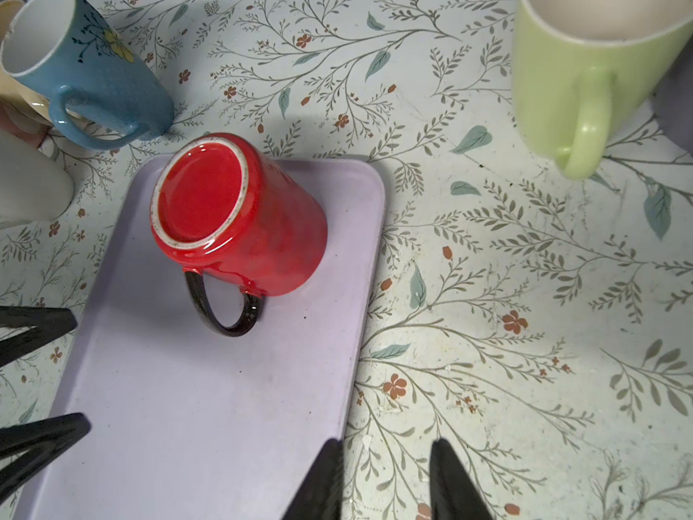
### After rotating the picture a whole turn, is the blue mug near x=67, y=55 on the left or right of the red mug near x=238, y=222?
Left.

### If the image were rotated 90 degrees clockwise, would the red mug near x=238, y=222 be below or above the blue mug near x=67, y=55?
Below.

